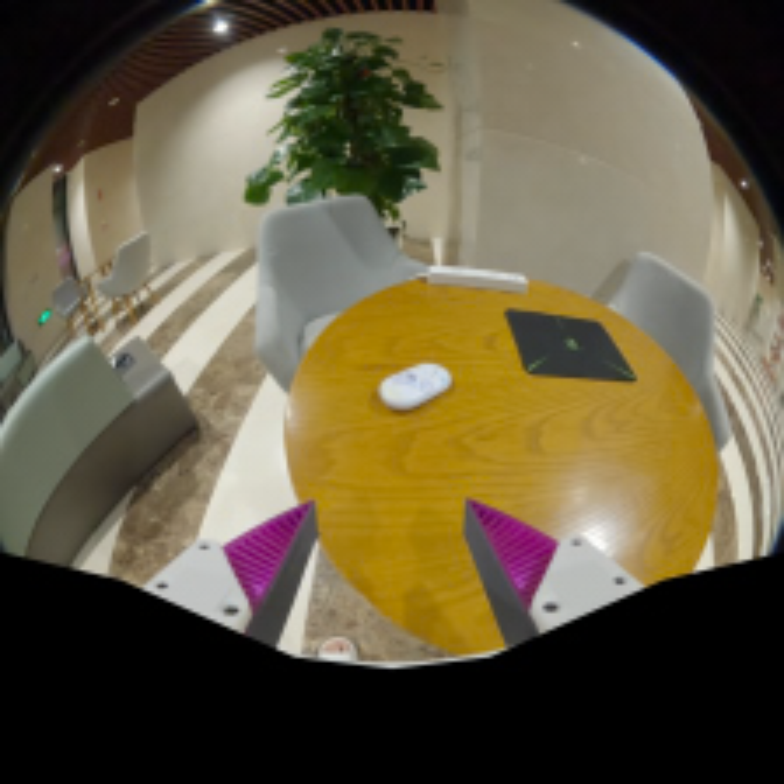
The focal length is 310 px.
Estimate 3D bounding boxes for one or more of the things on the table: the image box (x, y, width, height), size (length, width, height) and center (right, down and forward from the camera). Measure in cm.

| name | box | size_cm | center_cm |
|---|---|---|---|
| white computer mouse | [378, 364, 74, 46] | [10.0, 5.2, 2.3] | [3.3, -0.5, 41.1] |

